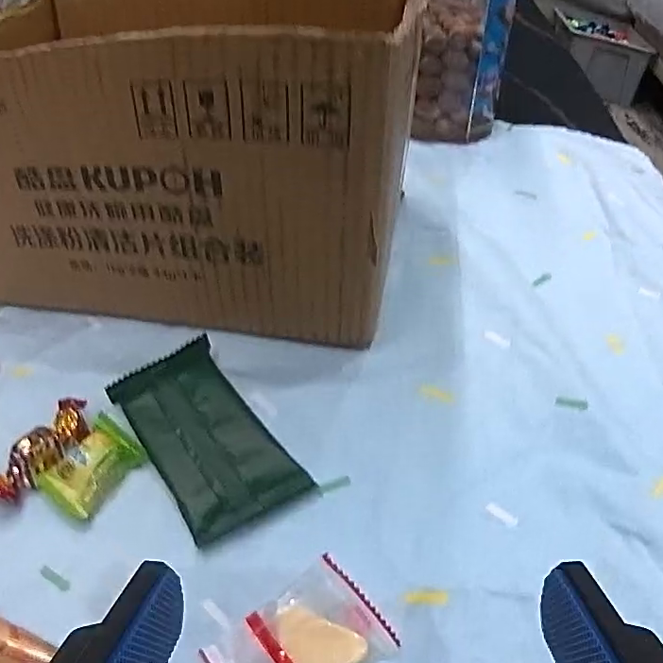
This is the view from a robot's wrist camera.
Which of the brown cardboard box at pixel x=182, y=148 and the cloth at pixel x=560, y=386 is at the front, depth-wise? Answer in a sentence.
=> Of the cloth at pixel x=560, y=386 and the brown cardboard box at pixel x=182, y=148, the one nearer the lens is the brown cardboard box.
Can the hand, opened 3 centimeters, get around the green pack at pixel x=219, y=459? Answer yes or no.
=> no
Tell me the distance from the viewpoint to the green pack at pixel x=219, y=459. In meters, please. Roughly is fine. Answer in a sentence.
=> The green pack at pixel x=219, y=459 is at a depth of 0.23 meters.
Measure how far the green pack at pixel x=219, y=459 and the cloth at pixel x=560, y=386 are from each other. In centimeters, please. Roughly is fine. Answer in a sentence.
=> Between the green pack at pixel x=219, y=459 and the cloth at pixel x=560, y=386, the distance is 16 centimeters.
